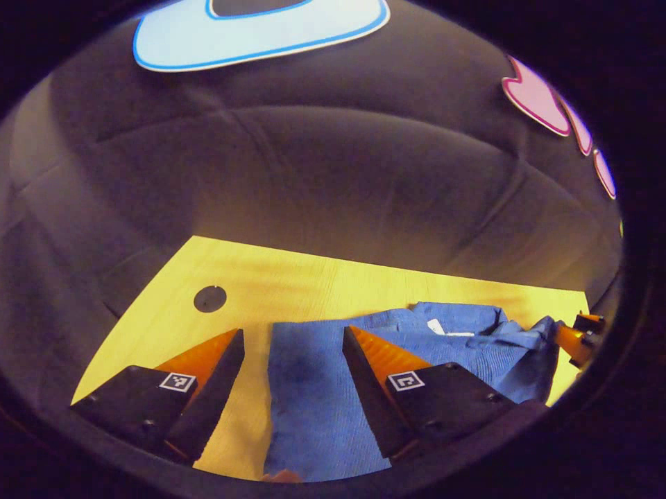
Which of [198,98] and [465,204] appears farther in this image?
[465,204]

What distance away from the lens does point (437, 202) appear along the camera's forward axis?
23.1cm

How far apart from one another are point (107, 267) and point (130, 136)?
0.399 m

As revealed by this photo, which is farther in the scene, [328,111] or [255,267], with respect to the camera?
[255,267]

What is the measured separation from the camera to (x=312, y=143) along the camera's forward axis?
0.199 metres

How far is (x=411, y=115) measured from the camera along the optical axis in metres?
0.158

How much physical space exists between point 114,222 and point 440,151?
60.5 centimetres

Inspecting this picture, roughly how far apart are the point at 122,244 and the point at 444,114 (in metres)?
0.652

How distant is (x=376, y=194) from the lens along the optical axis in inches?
9.35

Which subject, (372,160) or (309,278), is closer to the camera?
(372,160)

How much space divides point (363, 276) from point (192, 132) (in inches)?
13.42

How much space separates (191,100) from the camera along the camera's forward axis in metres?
0.154

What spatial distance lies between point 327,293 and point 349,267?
63 mm

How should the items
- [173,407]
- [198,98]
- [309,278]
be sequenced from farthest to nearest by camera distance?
[309,278] > [198,98] > [173,407]

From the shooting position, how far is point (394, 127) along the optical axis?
17.2 cm

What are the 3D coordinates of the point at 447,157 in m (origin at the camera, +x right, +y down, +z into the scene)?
(0.119, -0.102, 0.183)

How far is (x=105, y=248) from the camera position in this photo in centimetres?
32.1

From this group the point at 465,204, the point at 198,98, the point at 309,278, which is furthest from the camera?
the point at 309,278

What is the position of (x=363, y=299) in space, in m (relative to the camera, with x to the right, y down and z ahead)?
(0.049, 0.085, 0.330)

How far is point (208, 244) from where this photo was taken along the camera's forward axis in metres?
0.402

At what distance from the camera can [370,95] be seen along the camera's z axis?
0.149 m

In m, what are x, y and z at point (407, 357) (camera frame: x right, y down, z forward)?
(0.050, 0.074, 0.118)

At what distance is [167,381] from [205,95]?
11.06 inches
